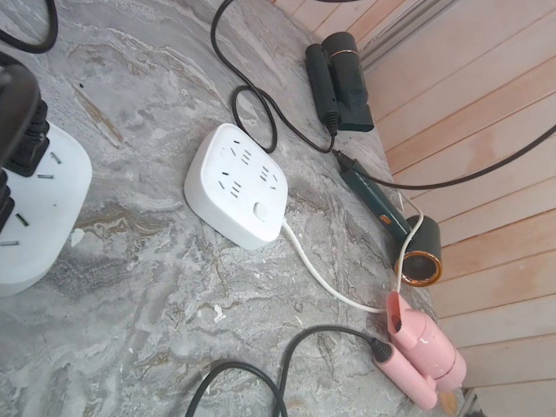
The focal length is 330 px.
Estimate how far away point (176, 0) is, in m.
0.362
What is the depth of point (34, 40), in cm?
23.6
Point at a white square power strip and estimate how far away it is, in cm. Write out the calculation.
Location: (235, 183)
Opposite edges: (197, 151), (280, 228)
Size in the image = √((280 − 197)² + (228 − 151)²) = 113 px
Real size ≈ 10.0 cm
Distance = focal length × real size ÷ size in the image = 330 × 10.0 ÷ 113 = 29.2 cm
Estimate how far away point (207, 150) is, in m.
0.289
